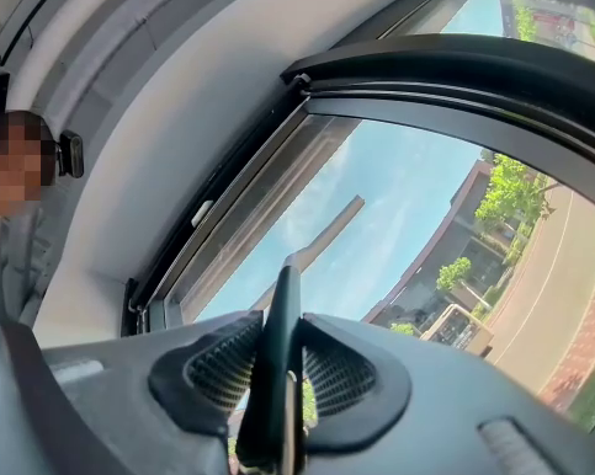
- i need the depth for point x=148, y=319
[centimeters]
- 43.0 centimeters.
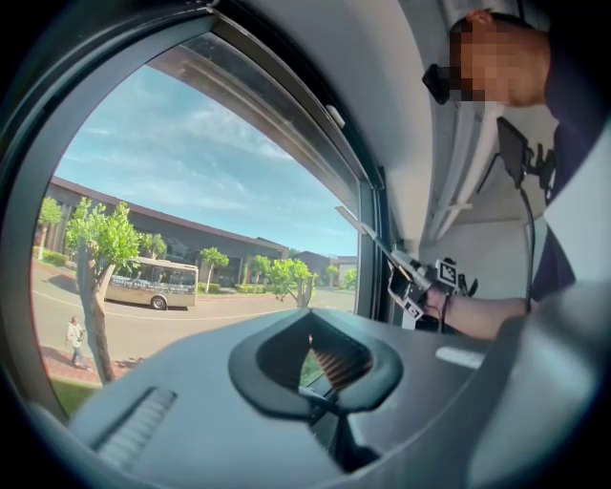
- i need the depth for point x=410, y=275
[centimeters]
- 31.9 centimeters.
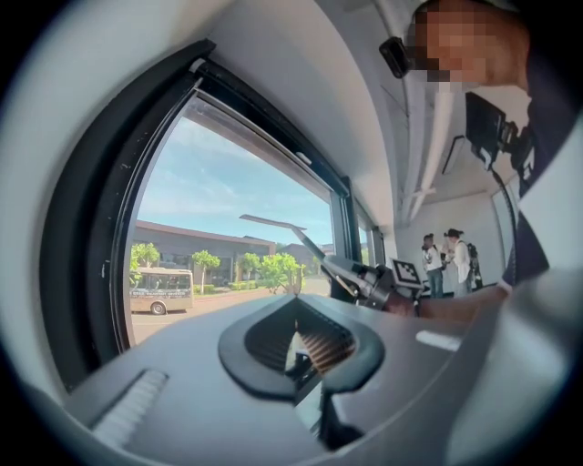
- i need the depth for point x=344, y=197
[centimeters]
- 71.5 centimeters.
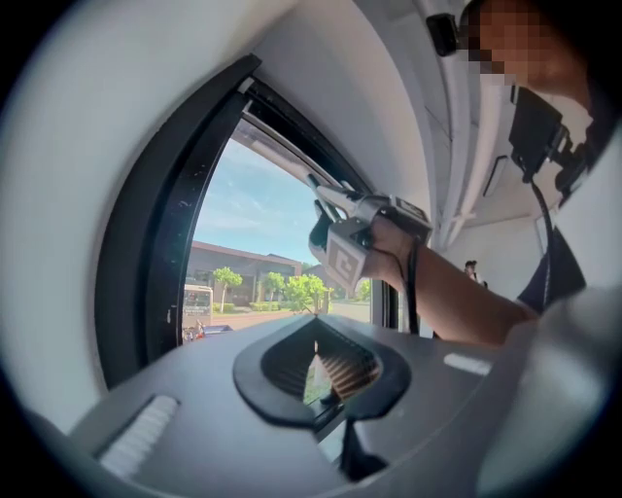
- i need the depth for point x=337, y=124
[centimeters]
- 38.8 centimeters.
